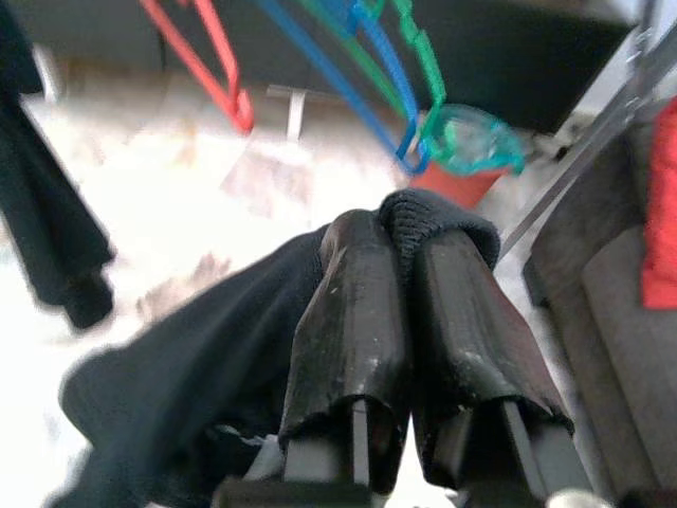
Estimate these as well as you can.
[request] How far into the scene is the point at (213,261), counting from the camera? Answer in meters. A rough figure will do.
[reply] 1.07 m.
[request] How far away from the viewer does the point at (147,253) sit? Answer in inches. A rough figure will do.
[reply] 41 in.
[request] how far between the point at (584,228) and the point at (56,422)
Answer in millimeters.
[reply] 1161 mm.
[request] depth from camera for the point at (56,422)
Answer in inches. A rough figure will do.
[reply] 31 in.
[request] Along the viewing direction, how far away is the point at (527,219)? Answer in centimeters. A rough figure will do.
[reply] 69 cm.
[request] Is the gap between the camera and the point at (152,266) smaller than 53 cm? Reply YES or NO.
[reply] NO.
